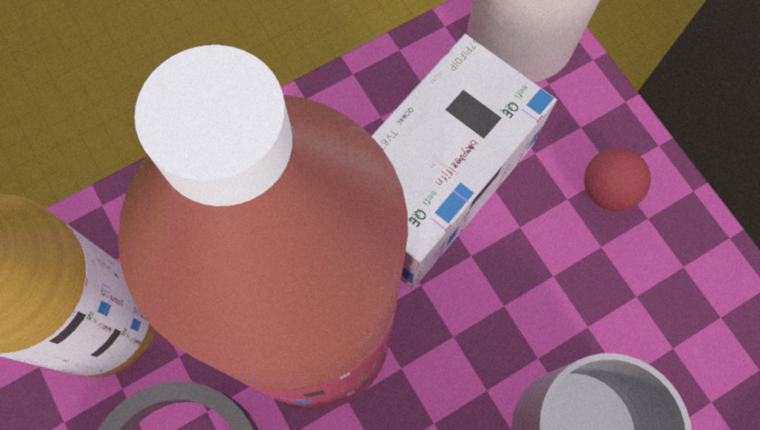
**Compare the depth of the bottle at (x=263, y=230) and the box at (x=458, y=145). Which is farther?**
Comparing the bottle at (x=263, y=230) with the box at (x=458, y=145), the object at greater depth is the box.

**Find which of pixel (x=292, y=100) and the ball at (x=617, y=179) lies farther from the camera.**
Of pixel (x=292, y=100) and the ball at (x=617, y=179), the camera is farther from the ball at (x=617, y=179).

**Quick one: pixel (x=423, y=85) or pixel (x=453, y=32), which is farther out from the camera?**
Between pixel (x=453, y=32) and pixel (x=423, y=85), the one lying at greater depth is pixel (x=453, y=32).

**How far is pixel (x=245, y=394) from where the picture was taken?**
Relative to the camera, pixel (x=245, y=394) sits at a depth of 17.0 in.

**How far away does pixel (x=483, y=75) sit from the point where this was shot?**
Pixel (x=483, y=75) is at a depth of 16.5 in.

